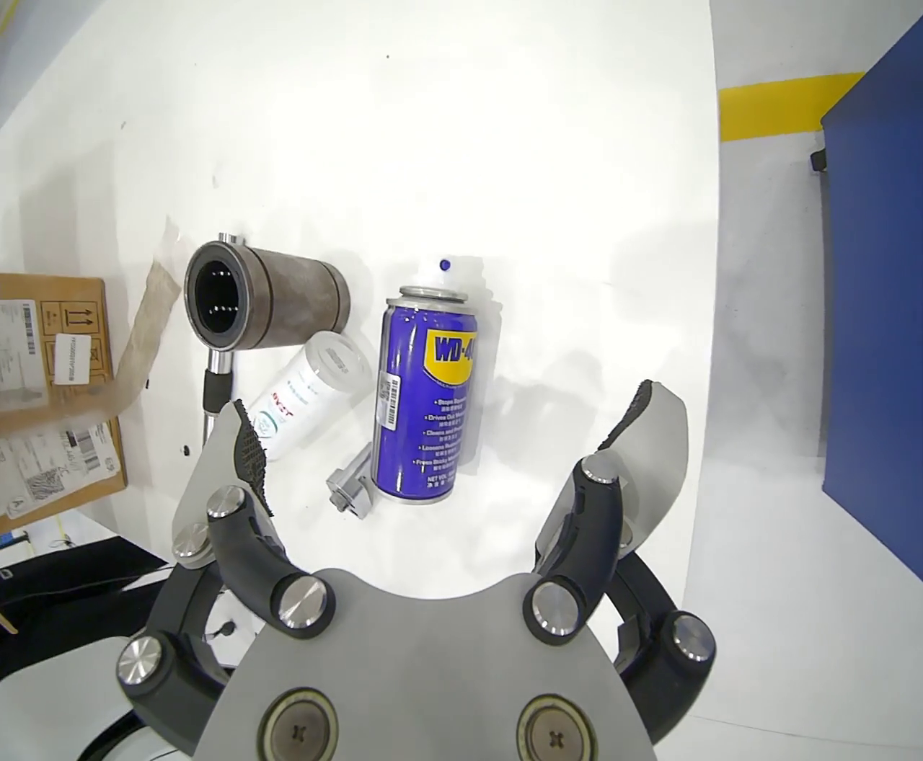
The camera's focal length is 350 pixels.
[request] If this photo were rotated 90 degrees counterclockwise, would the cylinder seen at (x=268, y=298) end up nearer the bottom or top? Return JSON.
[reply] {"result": "bottom"}
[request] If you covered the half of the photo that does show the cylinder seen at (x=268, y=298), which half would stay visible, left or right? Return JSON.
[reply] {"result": "right"}
